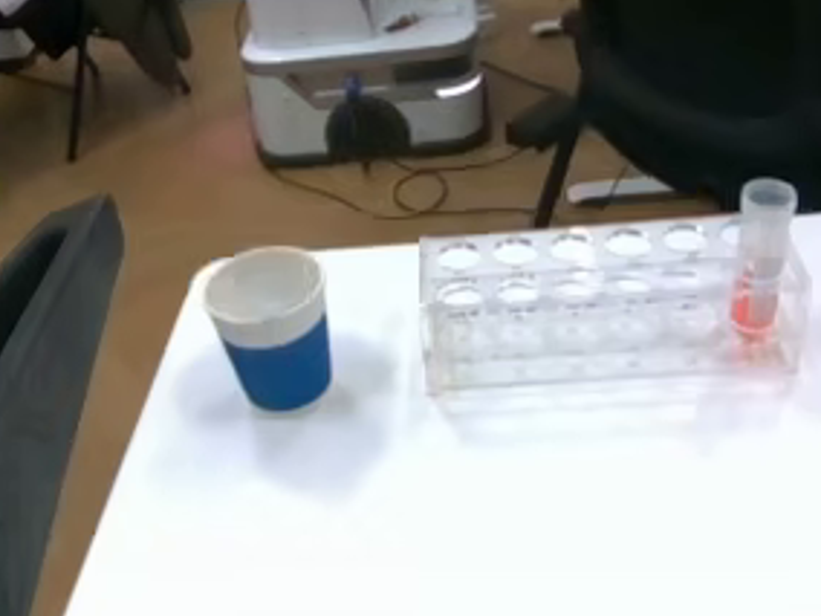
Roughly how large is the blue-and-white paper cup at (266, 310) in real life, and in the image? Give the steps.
Real span ≈ 10.5 cm
Edges: (260, 249), (276, 411)
Span in pixels = √((276 − 260)² + (411 − 249)²) = 163 px
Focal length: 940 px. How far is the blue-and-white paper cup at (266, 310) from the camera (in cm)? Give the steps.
Depth = focal length × real span ÷ span in pixels = 940 × 10.5 ÷ 163 = 60.6 cm
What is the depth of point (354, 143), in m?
2.254
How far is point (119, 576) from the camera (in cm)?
52.6
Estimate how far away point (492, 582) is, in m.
0.495
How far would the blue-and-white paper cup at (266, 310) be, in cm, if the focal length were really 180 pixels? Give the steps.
Depth = focal length × real span ÷ span in pixels = 180 × 10.5 ÷ 163 = 11.6 cm
